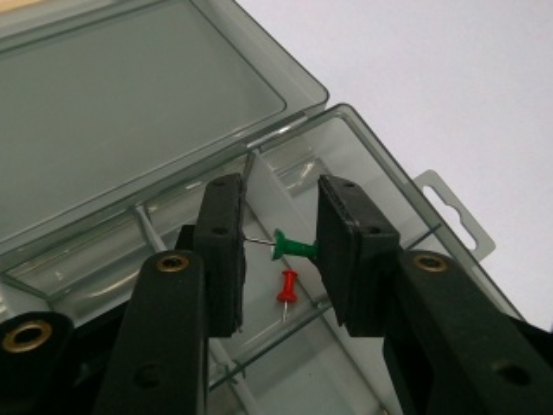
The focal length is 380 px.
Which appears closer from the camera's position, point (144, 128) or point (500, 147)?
point (144, 128)

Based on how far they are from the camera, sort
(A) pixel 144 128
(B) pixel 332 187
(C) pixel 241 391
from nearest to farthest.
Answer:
(B) pixel 332 187, (C) pixel 241 391, (A) pixel 144 128

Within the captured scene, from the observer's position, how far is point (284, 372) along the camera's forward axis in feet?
0.507

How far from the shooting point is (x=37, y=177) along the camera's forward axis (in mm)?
150

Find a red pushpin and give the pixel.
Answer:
(286,287)

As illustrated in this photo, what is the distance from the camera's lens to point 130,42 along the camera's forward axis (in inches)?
7.51

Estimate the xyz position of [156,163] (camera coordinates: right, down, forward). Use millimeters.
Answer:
(-52, -19, 161)

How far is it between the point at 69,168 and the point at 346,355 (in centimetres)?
14.2

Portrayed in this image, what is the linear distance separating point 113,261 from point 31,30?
13.0 centimetres

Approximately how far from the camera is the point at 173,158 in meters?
0.163

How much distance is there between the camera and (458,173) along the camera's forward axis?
0.694 feet

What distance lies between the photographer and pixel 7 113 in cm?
16.3

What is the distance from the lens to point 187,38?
19.6 centimetres

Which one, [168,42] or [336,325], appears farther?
[168,42]

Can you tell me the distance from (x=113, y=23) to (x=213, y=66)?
0.061 metres

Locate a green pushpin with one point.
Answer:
[292,248]

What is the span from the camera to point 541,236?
207 mm

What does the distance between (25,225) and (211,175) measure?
74 mm

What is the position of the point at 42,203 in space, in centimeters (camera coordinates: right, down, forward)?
(-9.4, -0.2, 14.5)
